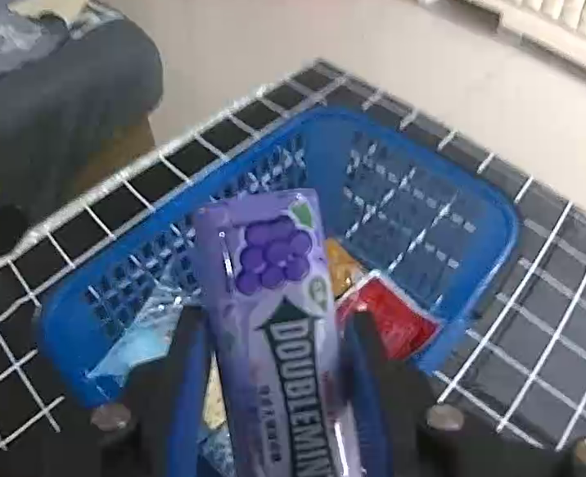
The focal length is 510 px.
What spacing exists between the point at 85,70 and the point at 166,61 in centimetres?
79.3

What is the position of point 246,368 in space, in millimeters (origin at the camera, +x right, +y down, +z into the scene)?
(-11, 31, 115)

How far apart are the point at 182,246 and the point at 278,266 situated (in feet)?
0.634

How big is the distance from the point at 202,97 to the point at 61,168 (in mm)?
657

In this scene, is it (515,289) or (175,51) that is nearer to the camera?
(515,289)

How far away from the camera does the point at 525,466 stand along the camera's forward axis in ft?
0.240

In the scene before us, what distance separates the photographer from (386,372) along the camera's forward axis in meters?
0.097

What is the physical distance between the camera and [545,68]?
1329 mm

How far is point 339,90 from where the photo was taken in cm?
53.5

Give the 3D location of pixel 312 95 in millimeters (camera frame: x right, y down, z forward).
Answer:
(21, -155, 531)

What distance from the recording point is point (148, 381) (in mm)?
93

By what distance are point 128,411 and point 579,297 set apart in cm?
39.9

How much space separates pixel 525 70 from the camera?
52.09 inches

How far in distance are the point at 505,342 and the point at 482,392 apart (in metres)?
0.047

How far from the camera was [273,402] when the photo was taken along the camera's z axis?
0.115m

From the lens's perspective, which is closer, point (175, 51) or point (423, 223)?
point (423, 223)

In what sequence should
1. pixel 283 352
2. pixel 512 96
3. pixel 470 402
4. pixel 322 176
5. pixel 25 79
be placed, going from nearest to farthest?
pixel 283 352, pixel 470 402, pixel 322 176, pixel 25 79, pixel 512 96

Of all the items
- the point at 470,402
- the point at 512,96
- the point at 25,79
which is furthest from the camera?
the point at 512,96

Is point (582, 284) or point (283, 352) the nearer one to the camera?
point (283, 352)

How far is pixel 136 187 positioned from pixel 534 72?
130.7 centimetres

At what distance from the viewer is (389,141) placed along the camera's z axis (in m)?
0.332

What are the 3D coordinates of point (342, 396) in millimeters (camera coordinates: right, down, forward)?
(12, 37, 115)

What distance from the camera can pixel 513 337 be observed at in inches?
13.92
